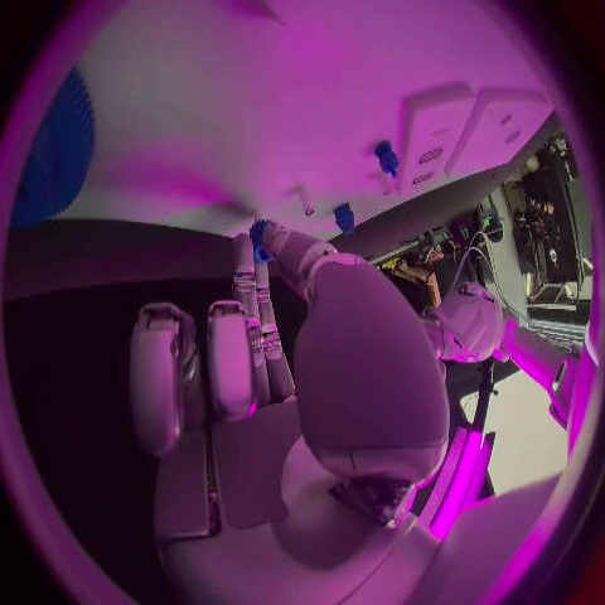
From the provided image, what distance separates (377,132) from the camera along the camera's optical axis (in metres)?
0.084

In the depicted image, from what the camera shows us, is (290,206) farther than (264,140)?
Yes

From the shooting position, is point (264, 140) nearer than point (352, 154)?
Yes

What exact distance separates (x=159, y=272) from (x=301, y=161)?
18.2 cm

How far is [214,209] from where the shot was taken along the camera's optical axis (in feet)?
0.355

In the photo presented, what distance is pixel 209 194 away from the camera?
93mm

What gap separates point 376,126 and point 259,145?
0.241 ft

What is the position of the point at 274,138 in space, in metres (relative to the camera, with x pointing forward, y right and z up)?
(0.073, -0.012, 0.069)

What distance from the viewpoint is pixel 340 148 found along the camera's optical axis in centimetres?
9.3

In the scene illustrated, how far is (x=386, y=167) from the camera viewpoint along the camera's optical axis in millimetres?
99

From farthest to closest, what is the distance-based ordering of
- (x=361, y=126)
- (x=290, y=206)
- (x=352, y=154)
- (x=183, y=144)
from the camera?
1. (x=290, y=206)
2. (x=352, y=154)
3. (x=361, y=126)
4. (x=183, y=144)

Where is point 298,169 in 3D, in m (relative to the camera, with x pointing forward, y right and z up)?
(0.102, 0.000, 0.072)

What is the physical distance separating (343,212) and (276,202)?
3.07 inches

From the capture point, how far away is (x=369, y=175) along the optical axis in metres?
0.129

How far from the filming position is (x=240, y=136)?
0.214ft

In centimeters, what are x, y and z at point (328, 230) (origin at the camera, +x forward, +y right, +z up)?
(22.7, 4.3, 8.0)

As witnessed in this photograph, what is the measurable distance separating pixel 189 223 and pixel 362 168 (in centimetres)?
14.2

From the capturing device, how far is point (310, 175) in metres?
0.113

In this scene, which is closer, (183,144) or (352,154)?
(183,144)

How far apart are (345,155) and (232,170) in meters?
0.077

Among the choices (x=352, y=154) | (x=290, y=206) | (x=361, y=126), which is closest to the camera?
(x=361, y=126)

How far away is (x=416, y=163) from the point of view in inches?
4.21

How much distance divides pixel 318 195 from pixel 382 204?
11.1 cm
